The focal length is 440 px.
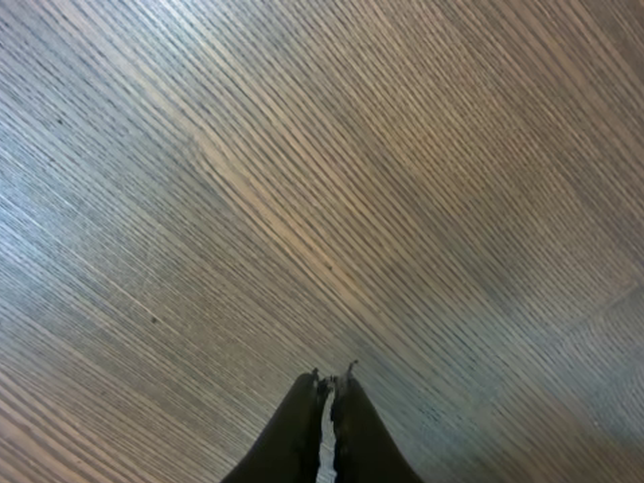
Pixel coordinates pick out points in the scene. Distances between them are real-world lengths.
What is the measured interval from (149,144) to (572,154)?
15.8 centimetres

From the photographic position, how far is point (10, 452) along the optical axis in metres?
0.195

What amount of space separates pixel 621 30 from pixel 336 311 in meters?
0.147

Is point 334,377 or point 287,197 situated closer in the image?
point 287,197

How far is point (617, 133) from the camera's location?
0.527 ft

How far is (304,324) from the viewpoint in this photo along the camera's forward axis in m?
0.180

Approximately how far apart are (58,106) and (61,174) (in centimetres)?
2.4

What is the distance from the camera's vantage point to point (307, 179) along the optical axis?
0.537 ft

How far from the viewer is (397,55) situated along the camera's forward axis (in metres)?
0.152

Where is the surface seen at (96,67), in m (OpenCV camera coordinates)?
(-0.078, -0.060, 0.152)

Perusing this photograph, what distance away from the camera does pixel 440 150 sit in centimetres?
16.1

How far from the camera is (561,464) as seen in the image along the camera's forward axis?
204 mm

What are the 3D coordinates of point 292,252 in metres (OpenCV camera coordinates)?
(-0.011, 0.004, 0.172)

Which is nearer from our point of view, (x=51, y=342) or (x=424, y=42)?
(x=424, y=42)

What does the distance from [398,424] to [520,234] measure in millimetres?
99

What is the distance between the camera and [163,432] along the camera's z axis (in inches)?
7.64

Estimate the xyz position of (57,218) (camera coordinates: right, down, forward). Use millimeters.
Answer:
(-100, -9, 166)

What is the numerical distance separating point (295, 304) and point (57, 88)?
116 mm

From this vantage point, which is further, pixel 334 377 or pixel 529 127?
pixel 334 377

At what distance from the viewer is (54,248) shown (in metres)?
0.169

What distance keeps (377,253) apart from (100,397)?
13.4cm
